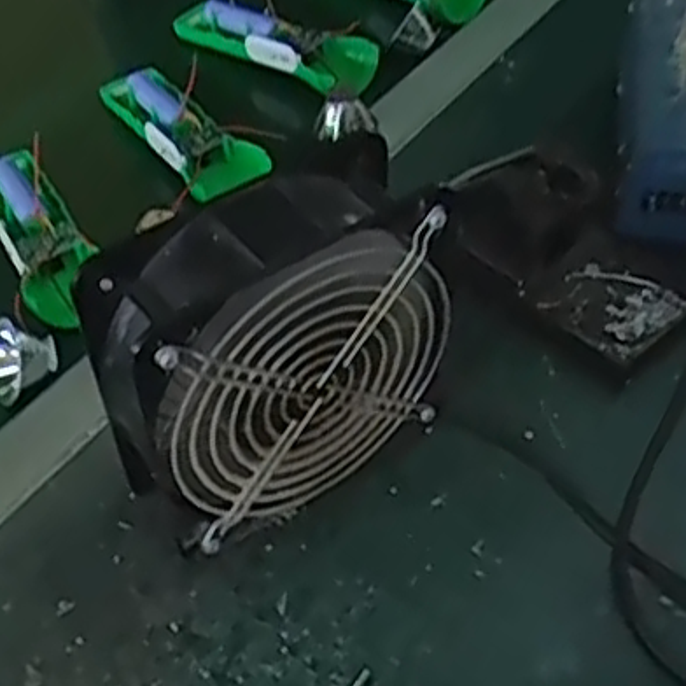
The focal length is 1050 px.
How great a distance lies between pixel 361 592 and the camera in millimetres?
443

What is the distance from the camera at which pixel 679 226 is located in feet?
1.713

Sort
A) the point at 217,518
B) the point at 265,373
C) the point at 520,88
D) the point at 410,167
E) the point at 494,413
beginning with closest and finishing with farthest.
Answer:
1. the point at 265,373
2. the point at 217,518
3. the point at 494,413
4. the point at 520,88
5. the point at 410,167

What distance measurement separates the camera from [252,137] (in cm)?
57.1

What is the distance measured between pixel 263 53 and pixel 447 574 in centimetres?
32.5

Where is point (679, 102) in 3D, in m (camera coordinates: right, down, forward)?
(0.148, -0.106, 0.468)

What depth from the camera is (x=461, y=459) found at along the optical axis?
0.484 meters

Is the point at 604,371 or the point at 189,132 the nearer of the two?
the point at 604,371

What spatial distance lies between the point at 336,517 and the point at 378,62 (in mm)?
267

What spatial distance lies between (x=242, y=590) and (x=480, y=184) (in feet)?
0.702

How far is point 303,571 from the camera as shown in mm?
449

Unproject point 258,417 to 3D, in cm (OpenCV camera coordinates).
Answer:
(-3.3, 2.9, 40.3)

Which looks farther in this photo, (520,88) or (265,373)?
(520,88)

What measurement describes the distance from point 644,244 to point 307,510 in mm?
219

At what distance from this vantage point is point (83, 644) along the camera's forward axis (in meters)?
0.426

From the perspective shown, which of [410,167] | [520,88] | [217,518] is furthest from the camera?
[410,167]

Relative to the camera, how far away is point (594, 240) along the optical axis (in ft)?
1.698

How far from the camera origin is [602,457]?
478 mm

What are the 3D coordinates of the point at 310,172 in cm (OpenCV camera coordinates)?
(-1.3, -6.6, 40.8)

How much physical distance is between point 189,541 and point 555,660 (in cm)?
15.6

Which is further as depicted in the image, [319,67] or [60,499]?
[319,67]

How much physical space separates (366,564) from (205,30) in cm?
34.8

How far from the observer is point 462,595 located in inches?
17.40
